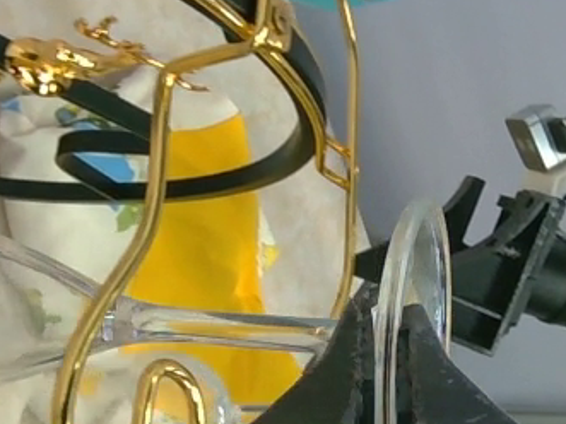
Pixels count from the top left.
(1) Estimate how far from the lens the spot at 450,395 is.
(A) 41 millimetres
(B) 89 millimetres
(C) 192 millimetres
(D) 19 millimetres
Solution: (B) 89 millimetres
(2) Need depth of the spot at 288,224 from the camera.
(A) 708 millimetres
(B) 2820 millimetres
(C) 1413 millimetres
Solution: (A) 708 millimetres
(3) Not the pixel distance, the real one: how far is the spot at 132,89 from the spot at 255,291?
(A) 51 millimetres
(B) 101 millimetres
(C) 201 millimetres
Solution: (C) 201 millimetres
